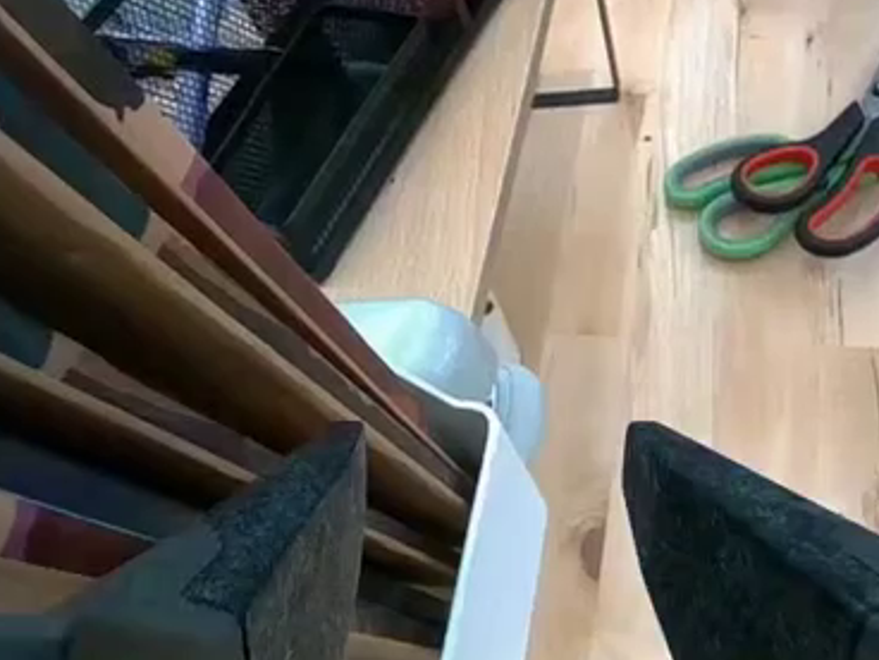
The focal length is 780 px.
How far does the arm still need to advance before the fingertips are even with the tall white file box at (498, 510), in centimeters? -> 5.1
